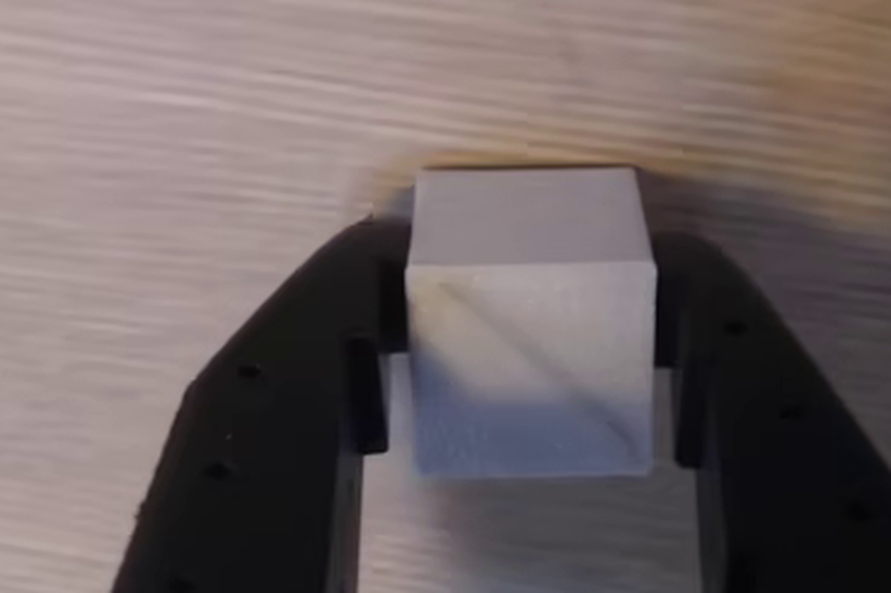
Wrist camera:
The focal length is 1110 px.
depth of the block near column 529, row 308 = 11.4 centimeters.
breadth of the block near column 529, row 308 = 2.6 centimeters.
